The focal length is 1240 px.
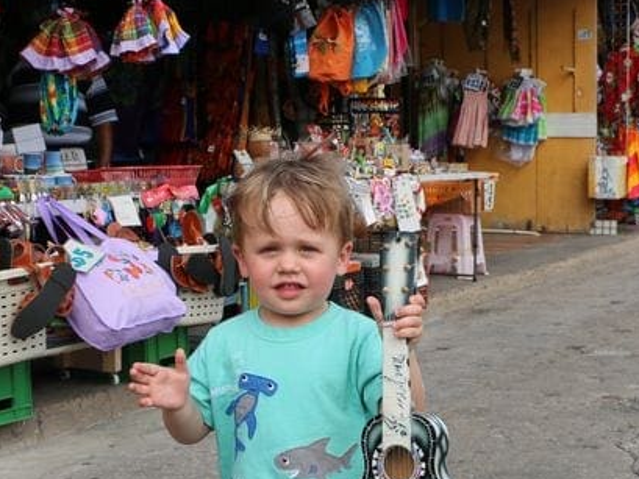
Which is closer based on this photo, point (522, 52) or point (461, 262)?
point (461, 262)

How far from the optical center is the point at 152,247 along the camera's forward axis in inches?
248

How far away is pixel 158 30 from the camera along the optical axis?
22.7 feet

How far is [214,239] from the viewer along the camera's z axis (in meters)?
7.05

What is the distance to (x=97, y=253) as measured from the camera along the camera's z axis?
572cm

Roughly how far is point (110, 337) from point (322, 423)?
3329 mm

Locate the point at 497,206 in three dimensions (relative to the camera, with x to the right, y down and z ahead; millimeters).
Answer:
(2111, -388, 14852)

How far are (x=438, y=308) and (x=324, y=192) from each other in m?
7.15

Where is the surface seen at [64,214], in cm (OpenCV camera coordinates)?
(-123, -12, 597)

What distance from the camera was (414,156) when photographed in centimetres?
1053

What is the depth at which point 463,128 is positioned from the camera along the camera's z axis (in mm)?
13509

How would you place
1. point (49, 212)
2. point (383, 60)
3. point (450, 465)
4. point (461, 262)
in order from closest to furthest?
point (450, 465) < point (49, 212) < point (383, 60) < point (461, 262)

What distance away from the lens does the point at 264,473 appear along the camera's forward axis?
2.42m

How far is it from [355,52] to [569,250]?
467 cm

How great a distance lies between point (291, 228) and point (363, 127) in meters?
8.04

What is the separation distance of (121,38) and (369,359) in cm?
482

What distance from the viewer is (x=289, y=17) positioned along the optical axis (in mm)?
9039

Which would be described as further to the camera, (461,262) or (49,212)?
(461,262)

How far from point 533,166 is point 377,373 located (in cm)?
1238

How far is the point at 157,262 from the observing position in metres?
6.22

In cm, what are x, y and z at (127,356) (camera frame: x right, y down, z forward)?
(-101, 61, 647)

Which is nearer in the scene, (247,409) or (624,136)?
(247,409)

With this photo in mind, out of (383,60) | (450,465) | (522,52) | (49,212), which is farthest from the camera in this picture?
(522,52)
